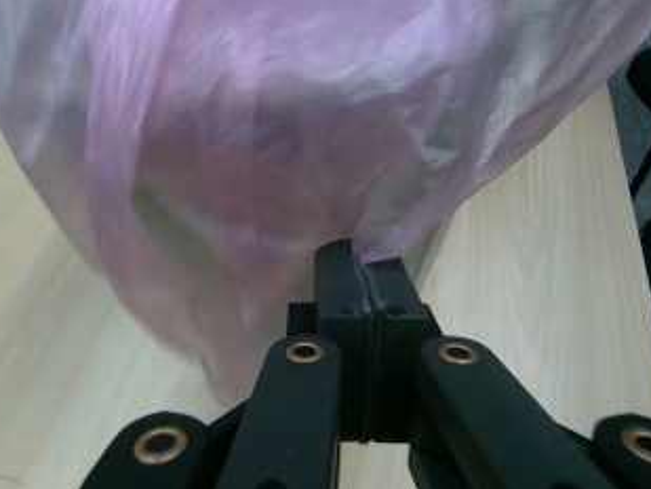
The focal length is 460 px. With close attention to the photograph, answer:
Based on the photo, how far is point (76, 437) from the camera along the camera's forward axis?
23.9 centimetres

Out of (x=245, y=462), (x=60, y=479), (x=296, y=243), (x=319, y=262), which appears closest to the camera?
(x=245, y=462)

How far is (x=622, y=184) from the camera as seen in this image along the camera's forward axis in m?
0.320

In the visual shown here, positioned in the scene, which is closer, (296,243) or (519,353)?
(296,243)

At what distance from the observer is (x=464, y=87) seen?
0.102 meters

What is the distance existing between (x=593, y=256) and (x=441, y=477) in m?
0.267

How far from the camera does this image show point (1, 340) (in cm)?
27.4

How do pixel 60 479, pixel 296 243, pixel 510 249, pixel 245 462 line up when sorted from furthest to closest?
pixel 510 249 → pixel 60 479 → pixel 296 243 → pixel 245 462

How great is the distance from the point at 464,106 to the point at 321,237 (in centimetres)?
4.8

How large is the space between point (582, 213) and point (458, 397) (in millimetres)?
292

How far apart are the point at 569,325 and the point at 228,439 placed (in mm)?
251

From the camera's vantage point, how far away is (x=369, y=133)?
101 mm

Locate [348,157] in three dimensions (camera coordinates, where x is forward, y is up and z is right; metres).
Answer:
(0.105, 0.020, 0.005)

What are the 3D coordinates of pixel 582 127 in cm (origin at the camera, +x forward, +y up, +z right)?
(35.4, 8.9, 19.6)

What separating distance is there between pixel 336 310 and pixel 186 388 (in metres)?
0.201

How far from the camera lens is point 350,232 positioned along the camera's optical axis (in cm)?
12.2

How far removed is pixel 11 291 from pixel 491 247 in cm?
31.5

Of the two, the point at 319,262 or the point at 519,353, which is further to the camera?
the point at 519,353

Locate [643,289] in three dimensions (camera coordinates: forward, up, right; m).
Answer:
(0.273, -0.027, 0.187)

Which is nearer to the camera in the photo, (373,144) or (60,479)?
(373,144)

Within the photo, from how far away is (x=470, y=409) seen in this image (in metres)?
0.058

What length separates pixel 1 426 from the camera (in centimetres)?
24.4

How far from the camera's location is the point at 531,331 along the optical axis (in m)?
0.261
